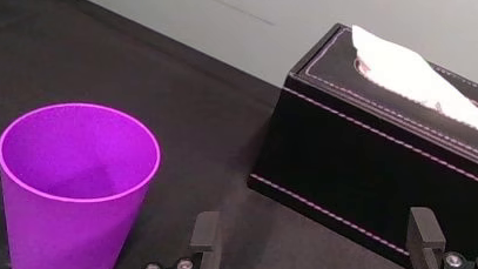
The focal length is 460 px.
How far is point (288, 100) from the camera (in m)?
0.29
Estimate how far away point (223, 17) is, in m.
0.74
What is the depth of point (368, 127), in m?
0.28
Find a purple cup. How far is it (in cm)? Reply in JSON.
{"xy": [75, 201], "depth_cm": 17.0}
